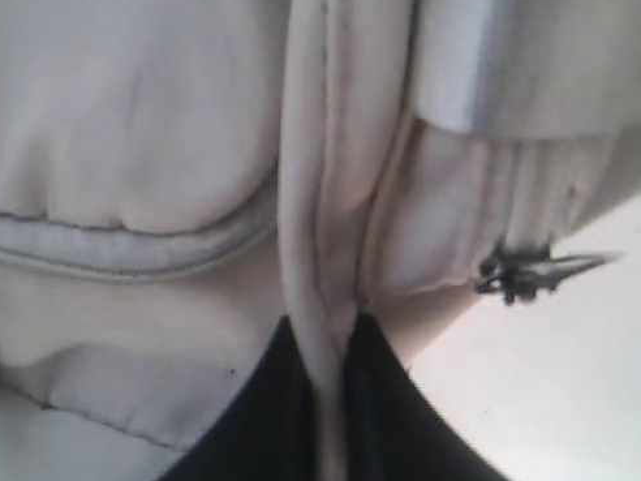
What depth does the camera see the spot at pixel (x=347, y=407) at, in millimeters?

Approx. 87 millimeters

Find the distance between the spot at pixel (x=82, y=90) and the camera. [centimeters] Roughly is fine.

Approx. 12 centimeters

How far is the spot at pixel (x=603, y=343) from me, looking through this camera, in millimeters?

Approx. 235 millimeters

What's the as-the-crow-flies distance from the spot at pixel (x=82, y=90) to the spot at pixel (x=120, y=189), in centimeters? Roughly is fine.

Approx. 2 centimeters

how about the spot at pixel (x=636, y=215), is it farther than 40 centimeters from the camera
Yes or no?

No

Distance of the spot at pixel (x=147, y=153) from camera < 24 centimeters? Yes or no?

Yes

